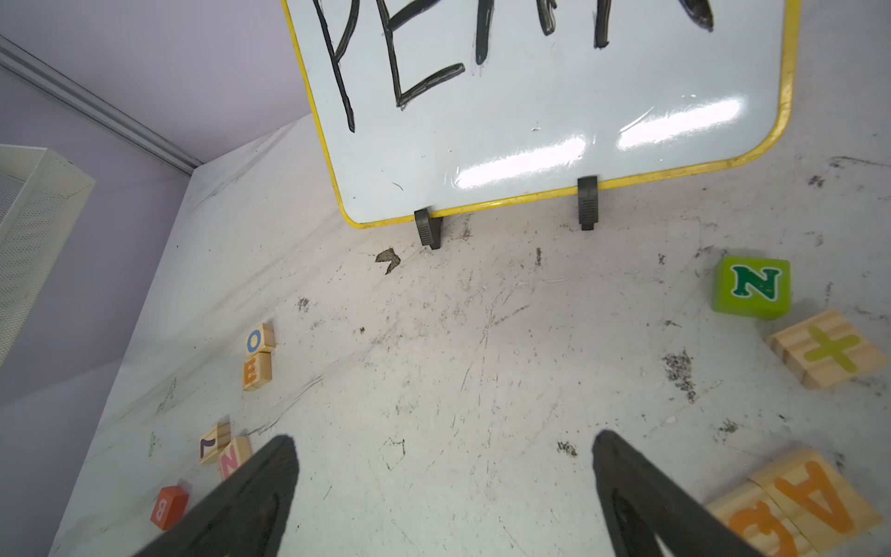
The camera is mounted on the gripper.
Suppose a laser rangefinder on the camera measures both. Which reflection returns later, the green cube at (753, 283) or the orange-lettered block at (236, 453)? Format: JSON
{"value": "the orange-lettered block"}

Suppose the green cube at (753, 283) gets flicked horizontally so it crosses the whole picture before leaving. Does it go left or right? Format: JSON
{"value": "left"}

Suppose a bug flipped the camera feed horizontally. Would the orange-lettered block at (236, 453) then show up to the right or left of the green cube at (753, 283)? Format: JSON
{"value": "right"}

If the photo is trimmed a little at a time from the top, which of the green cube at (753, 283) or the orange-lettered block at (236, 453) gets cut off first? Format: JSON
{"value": "the green cube"}

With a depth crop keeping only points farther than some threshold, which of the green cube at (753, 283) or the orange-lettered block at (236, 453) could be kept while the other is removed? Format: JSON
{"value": "the orange-lettered block"}

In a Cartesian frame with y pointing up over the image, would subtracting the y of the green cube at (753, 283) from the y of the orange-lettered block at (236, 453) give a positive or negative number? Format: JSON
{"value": "negative"}

